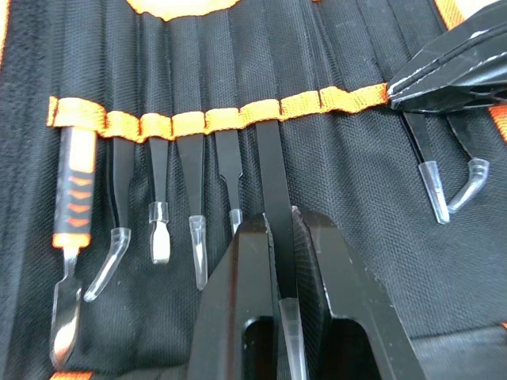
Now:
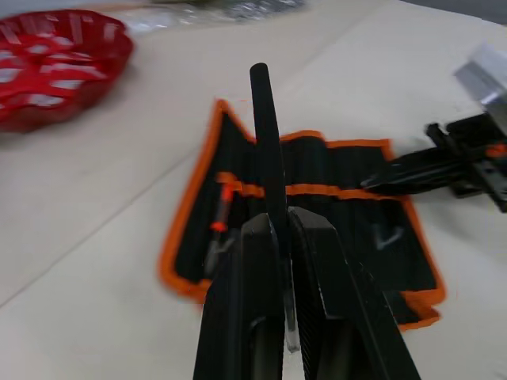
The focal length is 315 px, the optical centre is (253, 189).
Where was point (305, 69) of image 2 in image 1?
out of view
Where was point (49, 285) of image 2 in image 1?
out of view
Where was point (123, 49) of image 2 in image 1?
out of view
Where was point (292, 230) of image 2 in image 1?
on the gripper
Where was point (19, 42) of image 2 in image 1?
out of view
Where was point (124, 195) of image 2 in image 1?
out of view
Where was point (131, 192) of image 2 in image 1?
out of view
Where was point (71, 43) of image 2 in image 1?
out of view
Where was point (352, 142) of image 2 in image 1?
out of view
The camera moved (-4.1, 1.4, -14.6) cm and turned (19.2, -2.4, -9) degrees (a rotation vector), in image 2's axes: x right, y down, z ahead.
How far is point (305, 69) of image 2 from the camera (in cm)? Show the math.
Match in image 1: out of view, so can't triangulate
Depth ≈ 43.1 cm
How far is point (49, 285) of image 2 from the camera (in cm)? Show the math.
Match in image 1: out of view, so can't triangulate
Depth ≈ 23.9 cm
